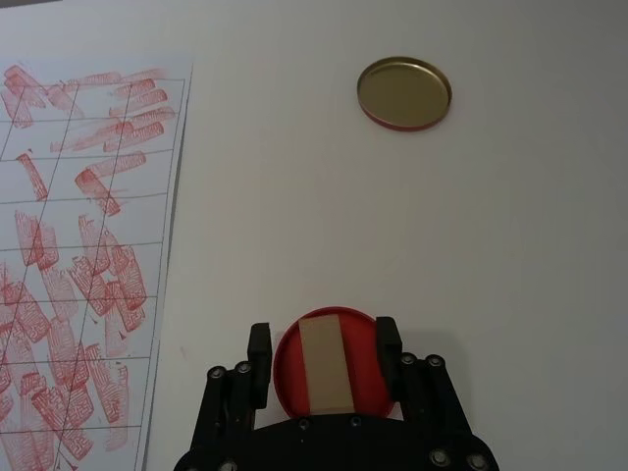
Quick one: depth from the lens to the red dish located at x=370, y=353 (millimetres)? 182
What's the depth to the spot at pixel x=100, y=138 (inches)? 10.3
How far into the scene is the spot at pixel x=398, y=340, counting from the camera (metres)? 0.159
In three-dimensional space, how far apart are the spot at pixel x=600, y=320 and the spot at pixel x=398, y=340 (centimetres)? 13.6
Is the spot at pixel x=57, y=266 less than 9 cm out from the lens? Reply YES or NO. NO
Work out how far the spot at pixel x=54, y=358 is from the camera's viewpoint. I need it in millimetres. 205
